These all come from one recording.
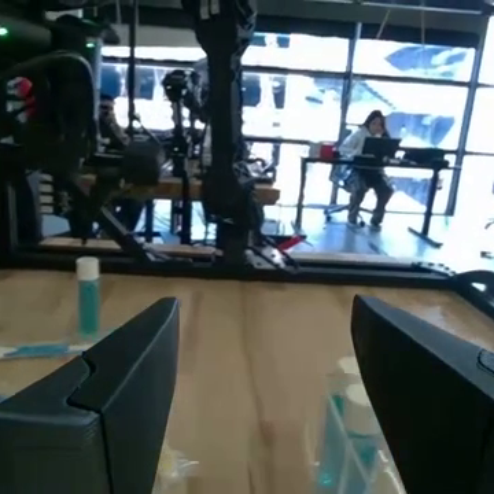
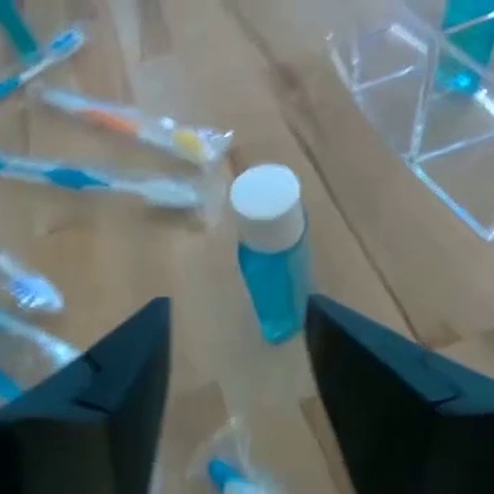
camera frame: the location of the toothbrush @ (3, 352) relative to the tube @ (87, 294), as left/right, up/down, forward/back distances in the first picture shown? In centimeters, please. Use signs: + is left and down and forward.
[+7.5, +5.5, -3.2]
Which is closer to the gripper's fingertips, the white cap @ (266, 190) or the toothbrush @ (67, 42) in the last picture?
white cap
